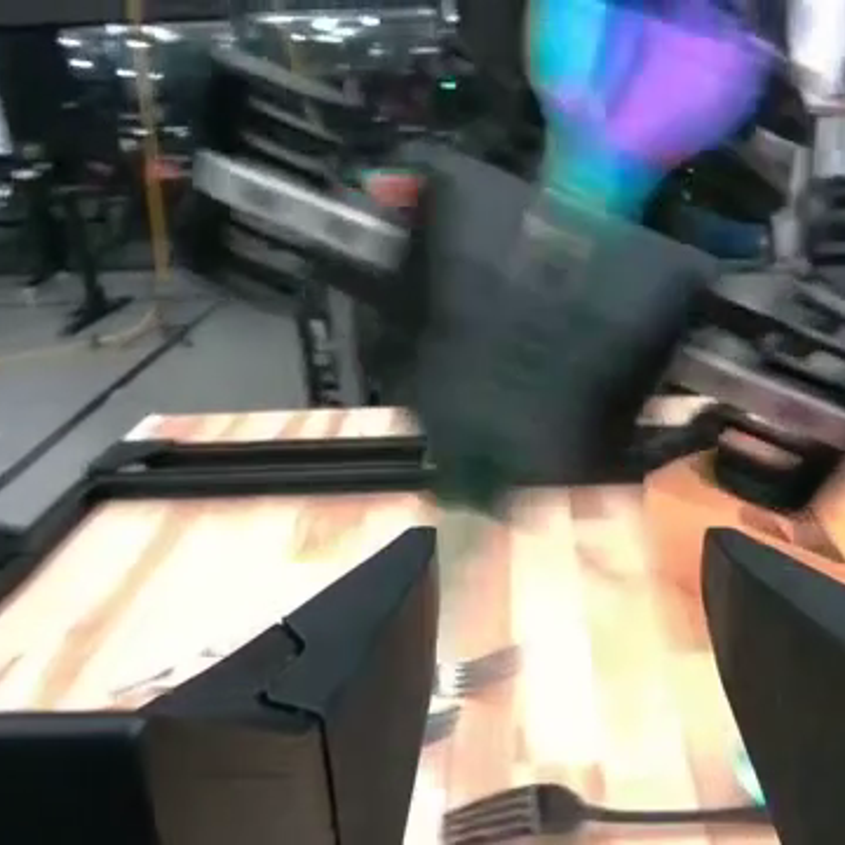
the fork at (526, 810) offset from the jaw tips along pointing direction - 7 in
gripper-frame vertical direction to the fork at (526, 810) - down
